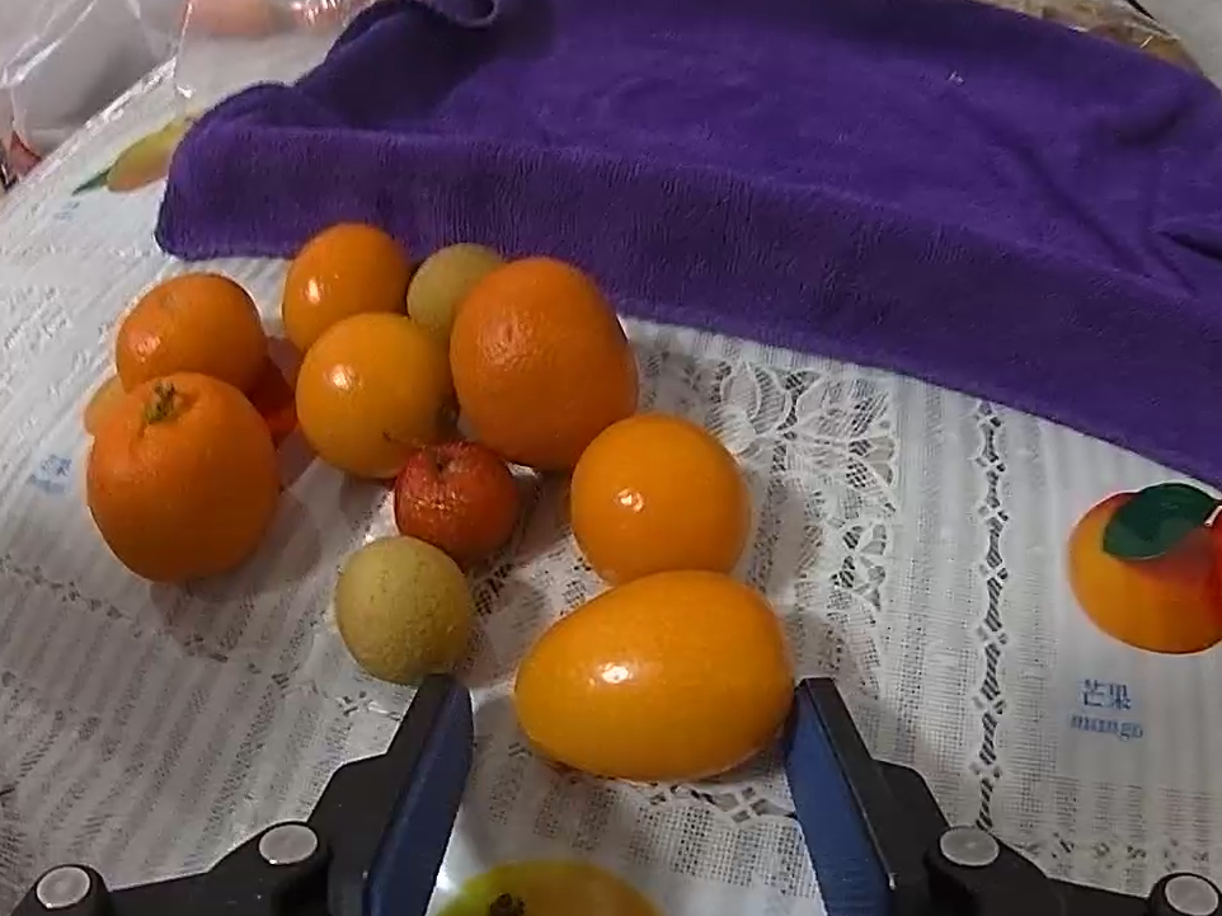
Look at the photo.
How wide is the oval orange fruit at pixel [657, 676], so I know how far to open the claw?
About 4.2 centimetres across.
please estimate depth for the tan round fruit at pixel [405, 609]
About 12.1 centimetres from the camera.
